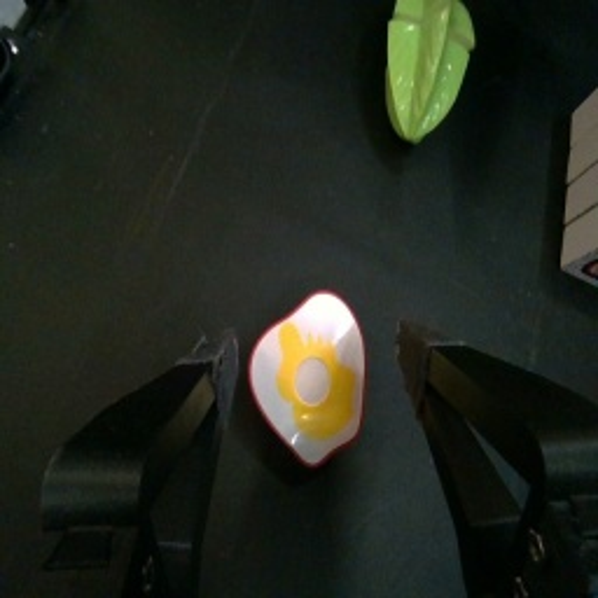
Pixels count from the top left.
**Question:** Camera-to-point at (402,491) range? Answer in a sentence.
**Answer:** The camera is separated from the point at (402,491) by 17.8 centimeters.

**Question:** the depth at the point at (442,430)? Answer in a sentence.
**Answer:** The estimated depth of the point at (442,430) from the camera is 11.6 centimeters.

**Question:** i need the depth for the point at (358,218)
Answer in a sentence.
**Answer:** The point at (358,218) has a depth from the camera of 21.1 centimeters.

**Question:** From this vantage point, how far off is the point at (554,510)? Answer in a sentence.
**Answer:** The camera's distance to the point at (554,510) comes out to 7.0 centimeters.

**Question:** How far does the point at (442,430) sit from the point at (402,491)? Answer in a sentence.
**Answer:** The point at (402,491) and the point at (442,430) sit about 7.3 centimeters from each other.

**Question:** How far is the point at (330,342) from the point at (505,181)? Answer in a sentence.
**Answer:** The vector from the point at (330,342) to the point at (505,181) has a length of 15.7 centimeters.

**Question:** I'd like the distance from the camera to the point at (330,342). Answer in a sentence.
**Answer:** The camera sees the point at (330,342) at a depth of 16.2 centimeters.

